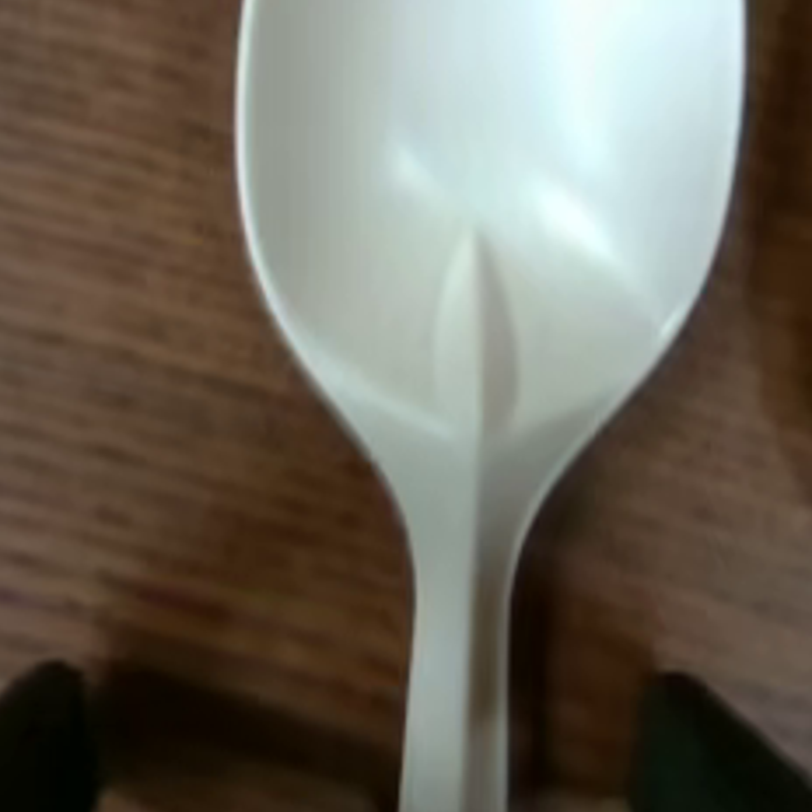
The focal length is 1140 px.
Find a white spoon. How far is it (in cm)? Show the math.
Location: (491, 33)
Edges: (274, 308), (687, 308)
Size in pixels = 687 - 274 = 413 px
True size ≈ 3.1 cm
Depth = focal length · true size / size in pixels = 1140 · 3.1 / 413 = 8.6 cm
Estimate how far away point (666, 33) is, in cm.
8.4
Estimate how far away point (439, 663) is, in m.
0.09
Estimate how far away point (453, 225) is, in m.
0.09
